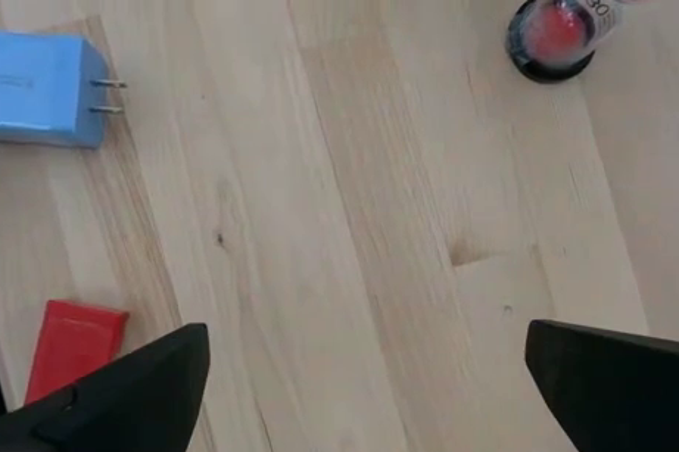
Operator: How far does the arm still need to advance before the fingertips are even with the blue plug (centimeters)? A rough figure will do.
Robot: 13 centimeters.
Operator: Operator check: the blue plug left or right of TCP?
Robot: Left.
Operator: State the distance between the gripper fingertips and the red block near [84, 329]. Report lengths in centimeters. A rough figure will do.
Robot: 17 centimeters.
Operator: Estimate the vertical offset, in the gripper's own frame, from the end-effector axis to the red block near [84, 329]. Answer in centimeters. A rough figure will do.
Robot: Down by 5 centimeters.
